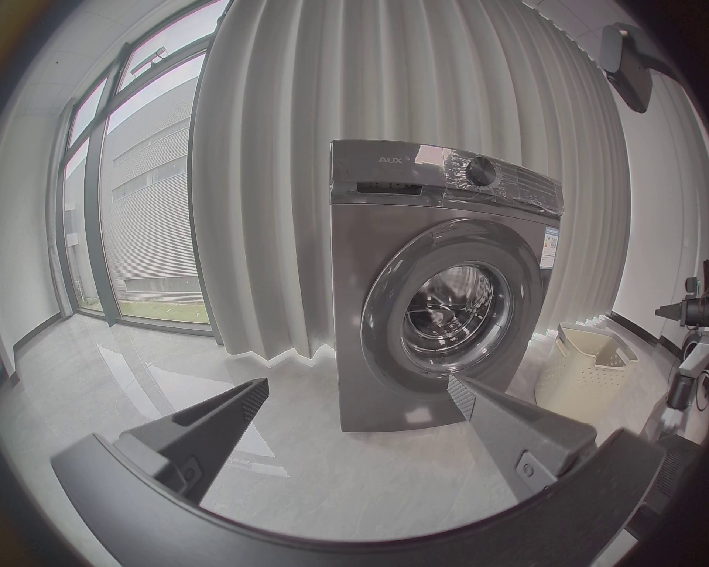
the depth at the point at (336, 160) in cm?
The range from the camera to the point at (336, 160) is 30.8 cm.
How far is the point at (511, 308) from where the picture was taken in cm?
As far as I can tell, the point at (511, 308) is 41.3 cm from the camera.
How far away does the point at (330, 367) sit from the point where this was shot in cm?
Relative to the camera, the point at (330, 367) sits at a depth of 90.7 cm.
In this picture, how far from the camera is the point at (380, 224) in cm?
The estimated depth of the point at (380, 224) from the camera is 34.8 cm.
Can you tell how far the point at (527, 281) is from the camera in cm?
The camera is separated from the point at (527, 281) by 38.5 cm.
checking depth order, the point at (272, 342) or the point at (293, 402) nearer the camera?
Of the point at (272, 342) and the point at (293, 402), the lower depth value goes to the point at (293, 402).
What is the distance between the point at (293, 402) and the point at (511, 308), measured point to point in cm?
A straight line from the point at (293, 402) to the point at (511, 308) would be 83.6 cm long.
